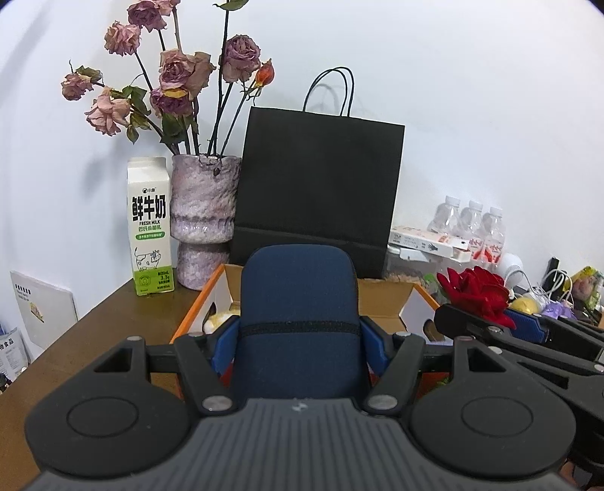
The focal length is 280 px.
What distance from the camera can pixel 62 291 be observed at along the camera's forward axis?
645 mm

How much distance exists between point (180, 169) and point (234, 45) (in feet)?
0.715

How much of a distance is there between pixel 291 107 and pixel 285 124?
11.5 cm

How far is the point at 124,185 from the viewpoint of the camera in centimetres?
55.5

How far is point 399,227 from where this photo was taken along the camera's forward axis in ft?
1.721

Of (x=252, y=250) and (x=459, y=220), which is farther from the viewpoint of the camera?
(x=459, y=220)

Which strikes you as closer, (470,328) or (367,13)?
(470,328)

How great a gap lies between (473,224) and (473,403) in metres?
0.599

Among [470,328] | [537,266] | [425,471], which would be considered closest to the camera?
[425,471]

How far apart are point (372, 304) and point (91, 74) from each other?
0.660 metres

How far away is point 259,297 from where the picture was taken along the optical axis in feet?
0.484

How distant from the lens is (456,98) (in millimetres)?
470

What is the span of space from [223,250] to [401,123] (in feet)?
1.397

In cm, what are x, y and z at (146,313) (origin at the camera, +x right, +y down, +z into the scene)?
(-24.6, 9.9, 39.5)

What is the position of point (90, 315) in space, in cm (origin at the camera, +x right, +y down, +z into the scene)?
(-33.7, 10.2, 35.0)

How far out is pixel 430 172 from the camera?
0.525 meters

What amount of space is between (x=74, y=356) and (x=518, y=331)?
1.509ft

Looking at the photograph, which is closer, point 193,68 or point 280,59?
point 193,68

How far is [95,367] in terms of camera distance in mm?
64

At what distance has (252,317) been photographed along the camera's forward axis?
0.139 metres

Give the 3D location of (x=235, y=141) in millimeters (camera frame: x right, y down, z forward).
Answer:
(-132, -222, 527)

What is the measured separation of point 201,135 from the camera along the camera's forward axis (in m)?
0.525

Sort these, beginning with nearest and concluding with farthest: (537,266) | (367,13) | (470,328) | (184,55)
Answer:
(470,328) < (184,55) < (367,13) < (537,266)
